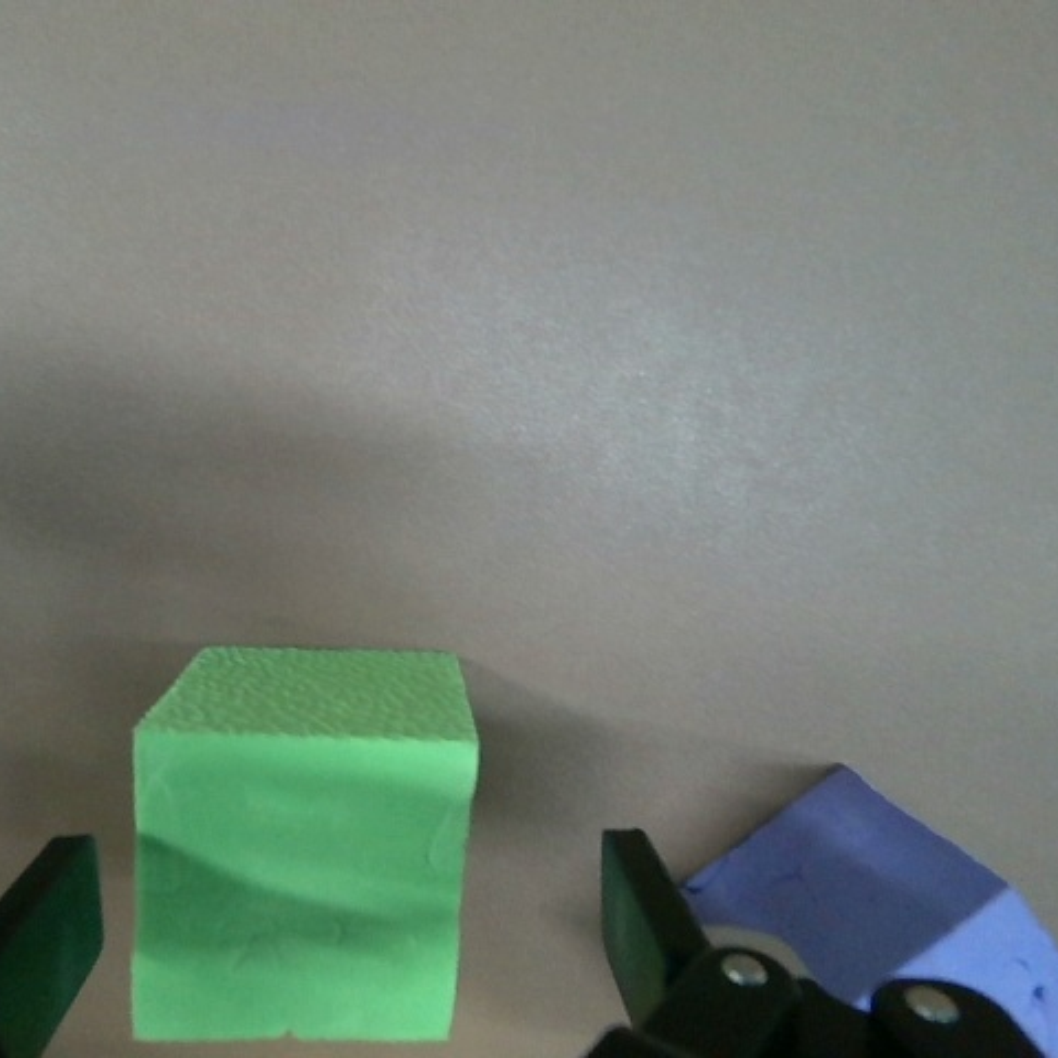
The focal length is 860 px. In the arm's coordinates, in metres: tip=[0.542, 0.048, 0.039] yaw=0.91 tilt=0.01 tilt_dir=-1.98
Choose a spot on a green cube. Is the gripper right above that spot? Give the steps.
Green cube: at (305, 871)
Where the gripper would land: (352, 843)
Gap right in the image: about -0.007 m
Gap up in the image: about 0.002 m
Image right, in the arm's axes = (cos(yaw), sin(yaw)) = (cos(0.91), sin(0.91)) = (0.614, 0.790)
Image up, in the arm's axes = (-sin(yaw), cos(yaw)) = (-0.790, 0.614)
Move = gap right * image right + gap up * image up = -0.007 * (0.614, 0.790) + 0.002 * (-0.790, 0.614) = (-0.006, -0.004) m
Target = tip + move = (0.542, 0.048) + (-0.006, -0.004) = (0.536, 0.044) m
Distance to move = sqrt((-0.006)^2 + (-0.004)^2) = 0.007 m
Lined up (within 0.02 m)? 0.007 < 0.02, so yes
